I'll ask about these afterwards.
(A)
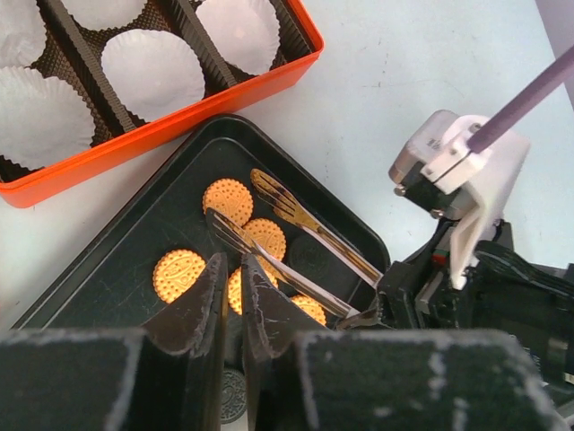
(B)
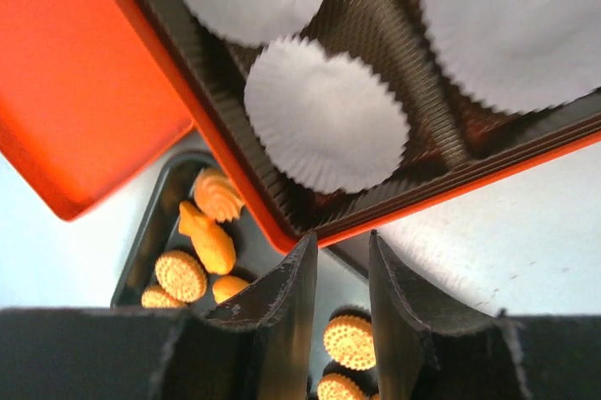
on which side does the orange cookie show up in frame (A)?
left
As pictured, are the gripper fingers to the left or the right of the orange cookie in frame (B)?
right
